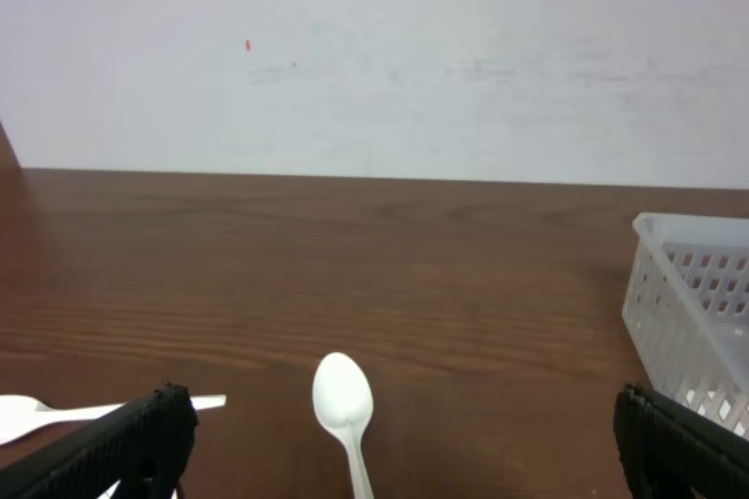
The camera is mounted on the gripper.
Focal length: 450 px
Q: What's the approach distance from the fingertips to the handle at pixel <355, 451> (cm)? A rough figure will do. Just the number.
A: 11
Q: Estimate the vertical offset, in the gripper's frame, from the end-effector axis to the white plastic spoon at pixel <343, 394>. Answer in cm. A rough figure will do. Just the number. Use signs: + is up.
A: -14
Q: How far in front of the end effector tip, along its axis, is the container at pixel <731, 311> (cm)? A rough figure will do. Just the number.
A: 23
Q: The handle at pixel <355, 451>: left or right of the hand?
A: left
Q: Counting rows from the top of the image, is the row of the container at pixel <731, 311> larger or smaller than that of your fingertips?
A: smaller
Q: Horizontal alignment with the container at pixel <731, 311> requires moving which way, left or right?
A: right
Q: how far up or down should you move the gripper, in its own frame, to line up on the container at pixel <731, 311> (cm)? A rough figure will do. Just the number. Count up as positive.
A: -13
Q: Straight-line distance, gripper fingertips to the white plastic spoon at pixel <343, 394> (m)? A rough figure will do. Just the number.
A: 0.21
